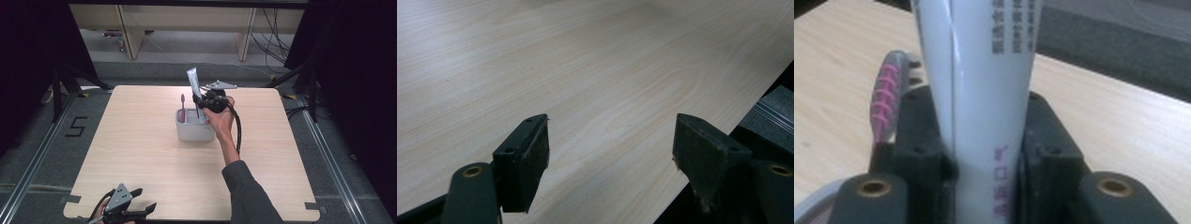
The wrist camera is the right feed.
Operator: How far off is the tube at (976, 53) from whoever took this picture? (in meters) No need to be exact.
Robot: Roughly 0.08 meters.
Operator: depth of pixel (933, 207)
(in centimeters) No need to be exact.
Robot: Roughly 8 centimeters.
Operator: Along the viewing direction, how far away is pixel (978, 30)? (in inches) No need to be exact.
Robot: Roughly 3 inches.
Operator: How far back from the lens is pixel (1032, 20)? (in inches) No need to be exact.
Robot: Roughly 3 inches.
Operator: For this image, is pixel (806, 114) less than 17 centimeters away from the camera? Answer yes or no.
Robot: No.
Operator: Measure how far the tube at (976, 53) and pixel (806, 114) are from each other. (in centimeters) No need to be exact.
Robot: Roughly 33 centimeters.
